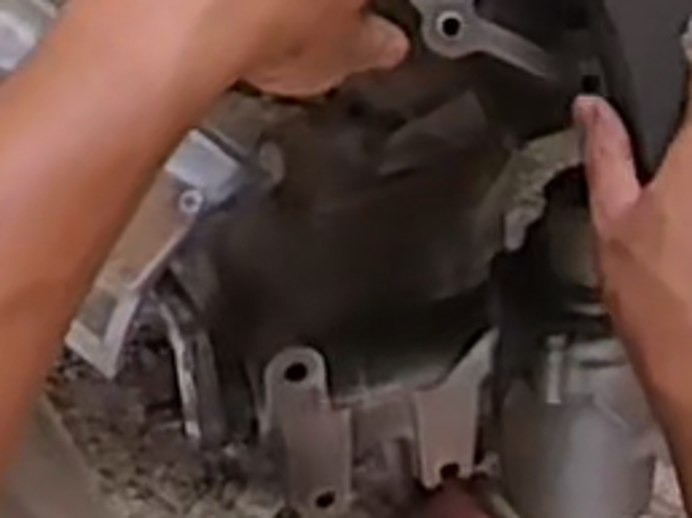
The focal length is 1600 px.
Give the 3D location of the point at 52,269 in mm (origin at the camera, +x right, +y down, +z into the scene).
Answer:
(-76, 3, 410)

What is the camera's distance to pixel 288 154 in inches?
35.13

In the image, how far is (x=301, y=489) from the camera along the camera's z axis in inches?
34.30

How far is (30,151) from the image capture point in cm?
41.3

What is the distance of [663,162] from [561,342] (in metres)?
0.173

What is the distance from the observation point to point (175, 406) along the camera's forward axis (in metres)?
0.841

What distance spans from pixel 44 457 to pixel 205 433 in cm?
30.9

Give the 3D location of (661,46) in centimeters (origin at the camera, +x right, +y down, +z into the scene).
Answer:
(12.3, -8.3, 64.5)

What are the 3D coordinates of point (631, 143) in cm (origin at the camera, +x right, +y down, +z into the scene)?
(11.1, -4.5, 63.9)

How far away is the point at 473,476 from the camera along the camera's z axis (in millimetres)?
896

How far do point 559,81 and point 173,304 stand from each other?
24.0 centimetres

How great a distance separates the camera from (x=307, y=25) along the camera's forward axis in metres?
0.473

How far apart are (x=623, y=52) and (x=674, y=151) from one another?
0.146 feet

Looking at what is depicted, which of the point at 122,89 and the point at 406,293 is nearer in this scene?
the point at 122,89

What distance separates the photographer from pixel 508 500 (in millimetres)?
883

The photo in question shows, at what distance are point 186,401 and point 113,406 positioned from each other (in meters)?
0.068

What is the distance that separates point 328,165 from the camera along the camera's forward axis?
0.891m

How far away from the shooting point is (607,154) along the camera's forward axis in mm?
641

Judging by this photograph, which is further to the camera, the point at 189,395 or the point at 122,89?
the point at 189,395

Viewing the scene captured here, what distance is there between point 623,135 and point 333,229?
11.18 inches

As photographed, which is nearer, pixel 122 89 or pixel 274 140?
pixel 122 89
